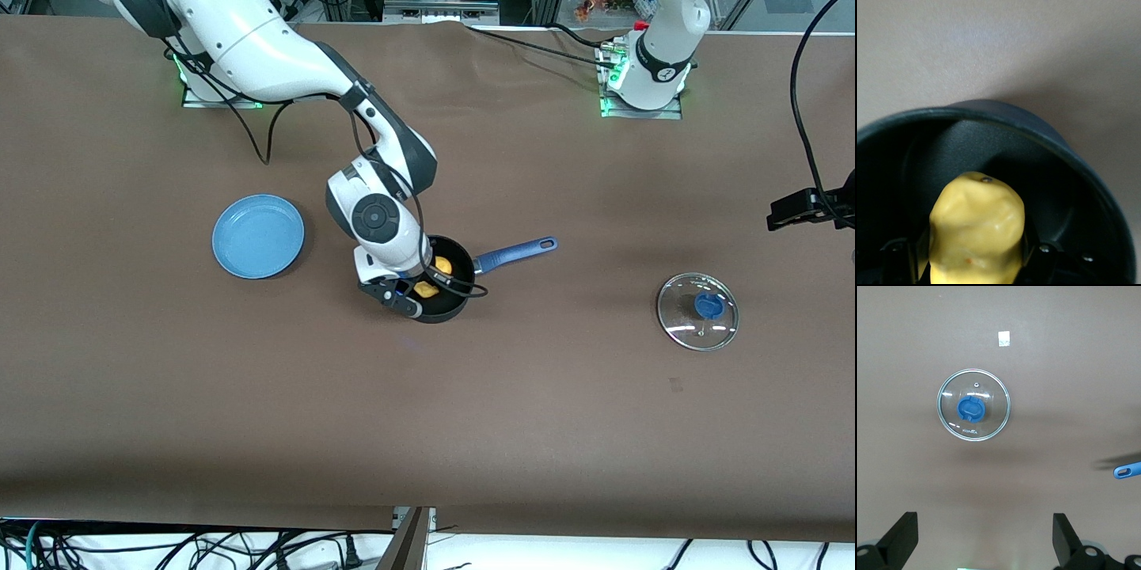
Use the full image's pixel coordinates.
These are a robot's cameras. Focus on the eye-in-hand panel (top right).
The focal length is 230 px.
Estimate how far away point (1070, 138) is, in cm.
17.6
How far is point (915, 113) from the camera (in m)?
0.104
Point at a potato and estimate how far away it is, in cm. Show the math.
Pixel: (977, 222)
Edge pixels: (930, 228), (1024, 228)
Apparent size = 1024 - 930 = 94 px
Real size ≈ 5.1 cm
Distance from the camera = focal length × real size / apparent size = 230 × 5.1 / 94 = 12.5 cm
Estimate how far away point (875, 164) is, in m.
0.147
